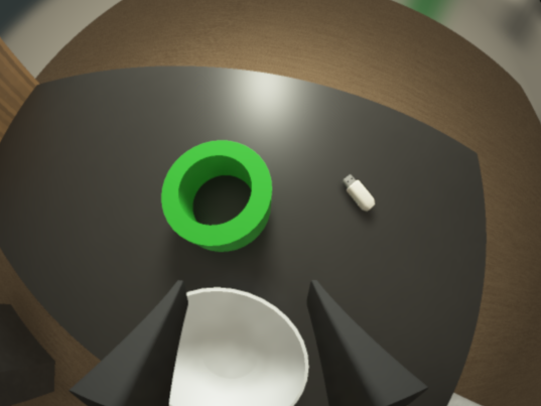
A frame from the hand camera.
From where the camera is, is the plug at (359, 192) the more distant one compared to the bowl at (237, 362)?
yep
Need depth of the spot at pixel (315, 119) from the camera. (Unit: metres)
about 0.301 metres
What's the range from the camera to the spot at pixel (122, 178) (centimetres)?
about 26.7 centimetres
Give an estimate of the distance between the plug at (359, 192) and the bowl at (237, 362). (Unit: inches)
about 9.4 inches
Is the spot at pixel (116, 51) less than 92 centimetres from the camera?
nope
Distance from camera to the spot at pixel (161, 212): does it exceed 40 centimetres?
nope
